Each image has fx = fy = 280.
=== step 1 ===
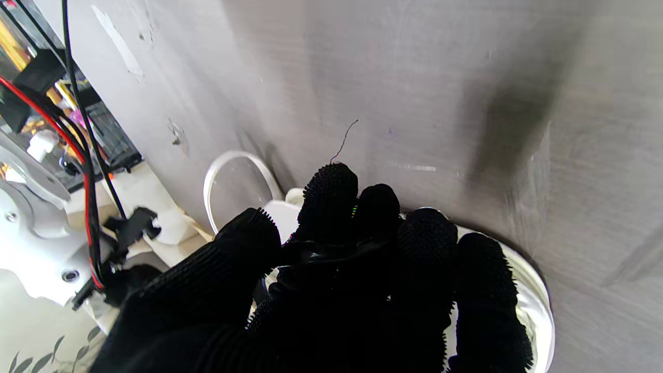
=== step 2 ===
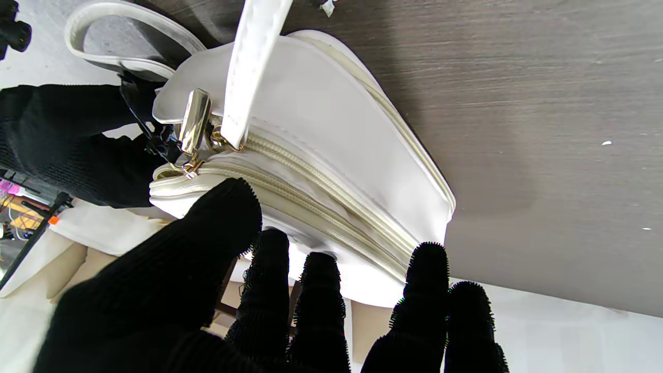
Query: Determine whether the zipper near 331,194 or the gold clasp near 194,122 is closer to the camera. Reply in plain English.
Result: The gold clasp is closest.
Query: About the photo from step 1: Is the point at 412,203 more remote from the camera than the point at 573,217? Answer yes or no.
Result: Yes
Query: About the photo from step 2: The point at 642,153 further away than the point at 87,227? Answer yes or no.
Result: No
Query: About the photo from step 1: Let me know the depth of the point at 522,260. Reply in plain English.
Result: Approximately 5.9 inches.
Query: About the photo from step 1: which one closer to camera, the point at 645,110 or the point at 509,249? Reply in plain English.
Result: The nearer one is the point at 645,110.
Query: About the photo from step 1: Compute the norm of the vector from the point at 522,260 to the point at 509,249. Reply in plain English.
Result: roughly 0.3 inches
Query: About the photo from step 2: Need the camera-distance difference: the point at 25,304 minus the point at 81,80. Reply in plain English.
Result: Close to 17.3 inches.
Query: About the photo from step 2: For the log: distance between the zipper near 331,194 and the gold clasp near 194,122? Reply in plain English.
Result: It comes to 2.9 inches.
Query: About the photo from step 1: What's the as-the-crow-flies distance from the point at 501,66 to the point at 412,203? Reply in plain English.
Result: approx 3.8 inches
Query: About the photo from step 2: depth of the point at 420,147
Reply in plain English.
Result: That's 8.0 inches.
